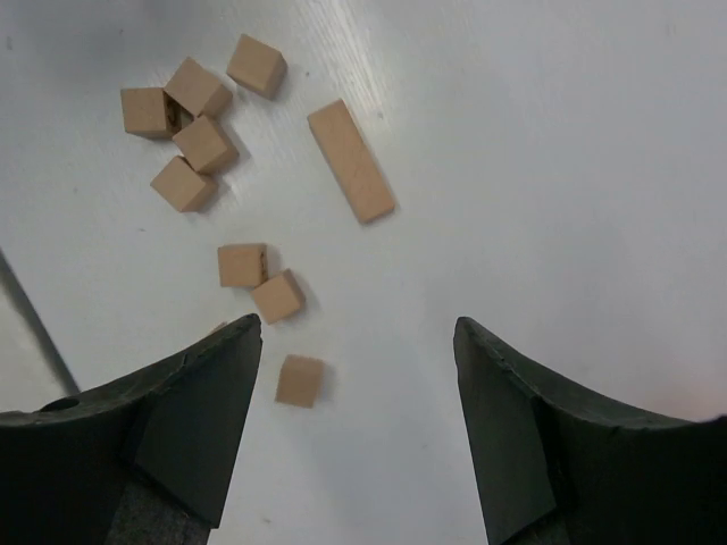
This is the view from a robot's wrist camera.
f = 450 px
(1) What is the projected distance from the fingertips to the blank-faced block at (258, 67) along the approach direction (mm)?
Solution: 222 mm
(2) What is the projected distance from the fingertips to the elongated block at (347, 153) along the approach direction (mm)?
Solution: 196 mm
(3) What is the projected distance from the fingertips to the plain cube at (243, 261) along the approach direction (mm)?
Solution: 133 mm
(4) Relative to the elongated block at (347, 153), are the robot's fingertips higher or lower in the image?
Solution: lower
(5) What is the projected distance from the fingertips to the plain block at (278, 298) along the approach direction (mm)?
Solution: 116 mm
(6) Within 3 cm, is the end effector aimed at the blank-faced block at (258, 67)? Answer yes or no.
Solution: no
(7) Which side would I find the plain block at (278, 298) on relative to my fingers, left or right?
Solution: left
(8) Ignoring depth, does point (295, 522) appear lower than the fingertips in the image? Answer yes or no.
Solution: yes
